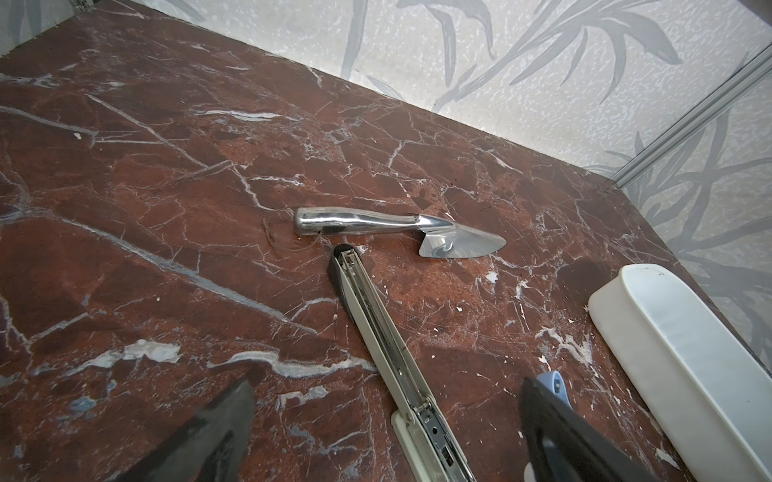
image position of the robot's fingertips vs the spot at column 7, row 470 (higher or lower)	higher
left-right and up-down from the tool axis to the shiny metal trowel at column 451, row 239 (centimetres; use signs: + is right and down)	(+9, +6)
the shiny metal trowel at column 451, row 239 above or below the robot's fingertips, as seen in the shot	above
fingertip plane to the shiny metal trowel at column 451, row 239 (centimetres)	23
